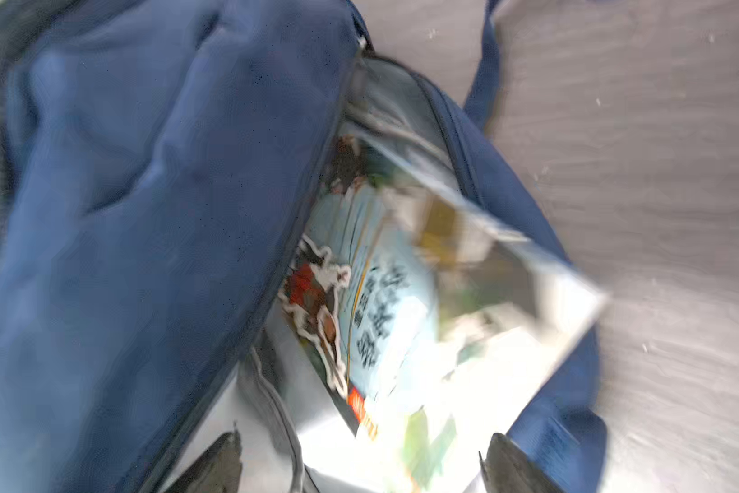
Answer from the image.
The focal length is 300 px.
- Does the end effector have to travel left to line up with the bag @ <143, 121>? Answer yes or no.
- yes
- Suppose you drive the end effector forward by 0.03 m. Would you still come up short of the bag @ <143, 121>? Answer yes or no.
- yes
